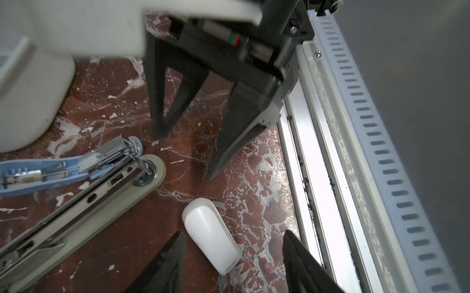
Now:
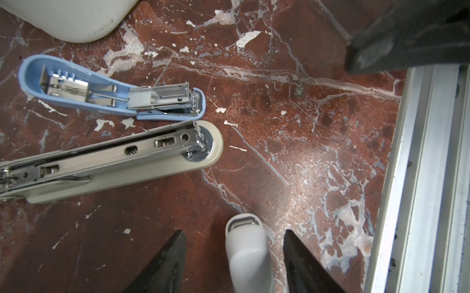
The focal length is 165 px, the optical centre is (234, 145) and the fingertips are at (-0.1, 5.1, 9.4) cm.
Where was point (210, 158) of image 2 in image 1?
[158, 177]
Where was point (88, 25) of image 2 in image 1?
[27, 131]
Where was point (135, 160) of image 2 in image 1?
[97, 202]
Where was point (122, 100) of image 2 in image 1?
[74, 170]
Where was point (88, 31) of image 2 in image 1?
[28, 135]
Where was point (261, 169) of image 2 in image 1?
[198, 167]
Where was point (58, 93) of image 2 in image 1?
[16, 186]
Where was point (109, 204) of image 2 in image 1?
[88, 255]
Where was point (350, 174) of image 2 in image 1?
[256, 140]
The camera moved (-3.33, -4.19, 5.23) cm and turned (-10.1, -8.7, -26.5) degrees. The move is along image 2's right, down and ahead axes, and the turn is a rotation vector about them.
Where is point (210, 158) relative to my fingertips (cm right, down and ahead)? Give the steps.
In image 1: (158, 177)
Lens distortion: small
With the camera's turn undone = (158, 177) rotated by (10.1, 8.7, 26.5) degrees = (187, 118)
Shift in y = 118 - 158 = -40 px
Pixels from centre = 118 - 145 = -27 px
Depth = (focal length * move down - pixels from centre * move ahead) / shift = (165 * (-4.19) - (-27) * 5.23) / (-40) = (-691.35 - (-141.21)) / (-40) = -550.14 / (-40) = 13.8 cm
Right of the camera = (x - centre x) * depth / focal length = (210 - 234) * 13.8 / 165 = -2.0 cm
Down from the camera = (y - centre y) * depth / focal length = (158 - 145) * 13.8 / 165 = 1.1 cm
From the fingertips = (right, down, depth) - fingertips = (-2.0, 1.1, 13.8) - (-0.1, 5.1, 9.4) = (-1.9, -4.0, 4.4) cm
Between the fingers? no
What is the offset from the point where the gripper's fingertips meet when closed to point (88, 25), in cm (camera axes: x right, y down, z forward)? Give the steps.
In image 1: (27, 131)
Lens distortion: small, but non-square pixels can throw off triangulation
Estimated depth: about 13.8 cm
Right of the camera: about -12.2 cm
Down from the camera: about -9.4 cm
From the fingertips = (right, down, depth) - fingertips = (-12.2, -9.4, 13.8) - (-0.1, 5.1, 9.4) = (-12.1, -14.5, 4.4) cm
Between the fingers? no
